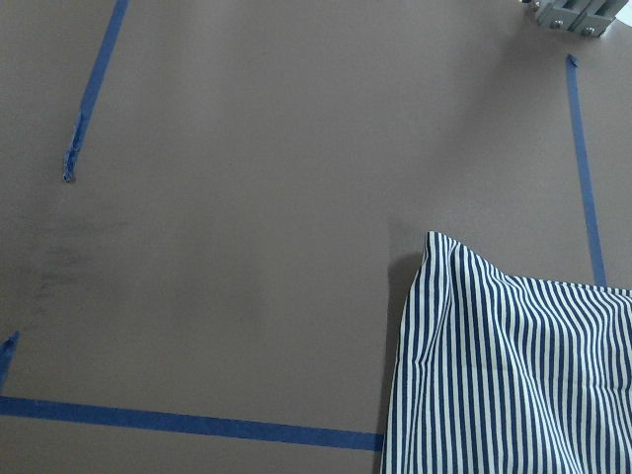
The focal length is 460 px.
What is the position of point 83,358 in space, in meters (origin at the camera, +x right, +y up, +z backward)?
(-0.141, -0.072, -0.278)

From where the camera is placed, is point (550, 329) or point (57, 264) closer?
point (57, 264)

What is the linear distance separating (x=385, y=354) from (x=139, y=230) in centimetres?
18.5

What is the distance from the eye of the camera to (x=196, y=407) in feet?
0.91

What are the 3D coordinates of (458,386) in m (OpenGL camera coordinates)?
(0.093, -0.096, -0.301)

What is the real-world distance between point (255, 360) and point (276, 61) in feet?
0.79

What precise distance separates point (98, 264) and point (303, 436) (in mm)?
171

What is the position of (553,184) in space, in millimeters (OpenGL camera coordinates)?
(193, 45, -373)

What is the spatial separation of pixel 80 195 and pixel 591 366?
37.1 cm

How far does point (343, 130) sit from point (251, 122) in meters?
0.07

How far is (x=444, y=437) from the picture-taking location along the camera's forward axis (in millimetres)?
289

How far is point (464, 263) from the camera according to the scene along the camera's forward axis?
1.058 ft

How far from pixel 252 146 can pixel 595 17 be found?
1.123 ft

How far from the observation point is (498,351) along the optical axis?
0.30 metres

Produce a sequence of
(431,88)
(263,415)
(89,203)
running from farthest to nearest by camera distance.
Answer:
(431,88) → (89,203) → (263,415)

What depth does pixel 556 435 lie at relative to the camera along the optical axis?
0.965ft

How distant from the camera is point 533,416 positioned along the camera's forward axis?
0.955 ft

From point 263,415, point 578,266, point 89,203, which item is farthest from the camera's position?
point 578,266

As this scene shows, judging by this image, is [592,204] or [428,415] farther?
[592,204]

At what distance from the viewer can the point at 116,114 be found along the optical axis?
13.38 inches

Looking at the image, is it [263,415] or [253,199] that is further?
[253,199]

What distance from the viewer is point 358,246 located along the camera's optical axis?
1.085 feet

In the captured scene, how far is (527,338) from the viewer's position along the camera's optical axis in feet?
1.04
